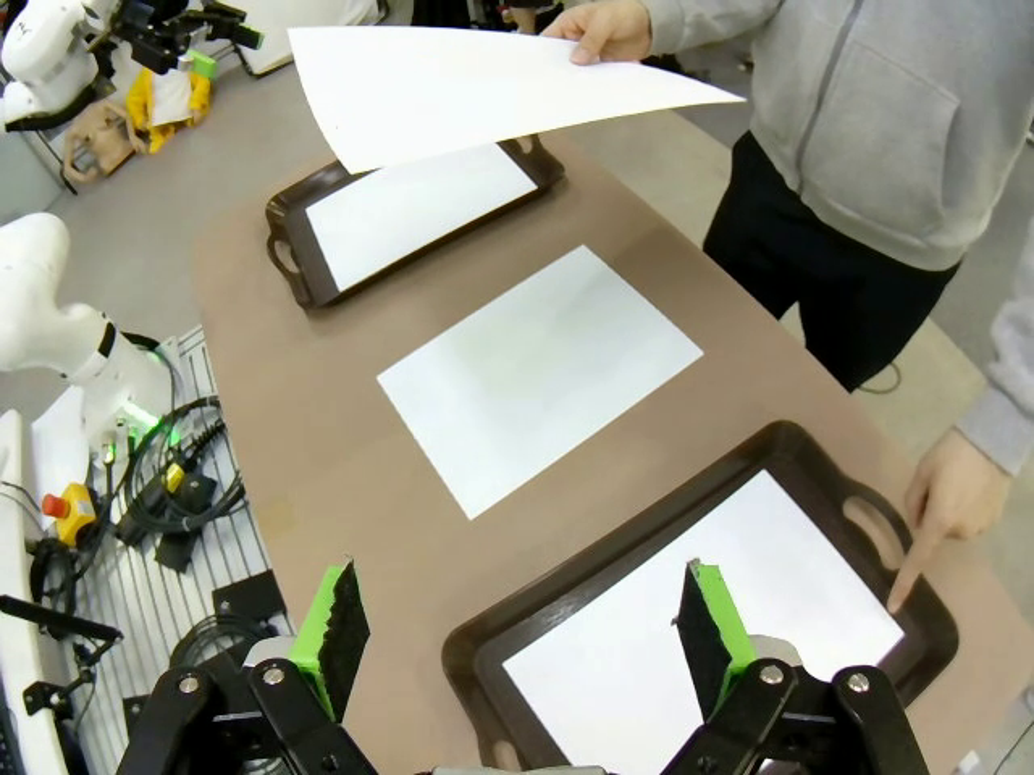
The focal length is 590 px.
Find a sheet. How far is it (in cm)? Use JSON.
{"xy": [546, 364], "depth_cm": 62.2}
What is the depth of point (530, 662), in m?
0.472
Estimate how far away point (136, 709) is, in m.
0.624
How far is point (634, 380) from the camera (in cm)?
59.5
